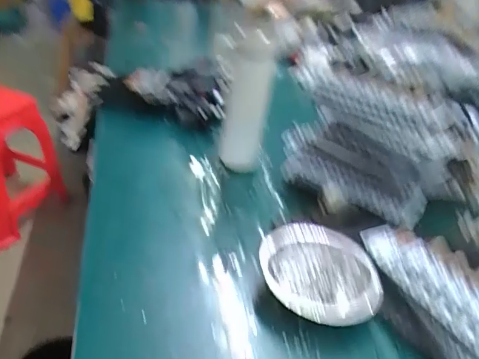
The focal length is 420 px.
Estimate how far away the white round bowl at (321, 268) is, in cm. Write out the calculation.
Edges: (262, 274), (378, 274)
Physical size ≈ 13.7 cm
Size in pixels = 378 - 262 = 116 px
Distance = focal length · physical size / size in pixels = 420 · 13.7 / 116 = 49.6 cm
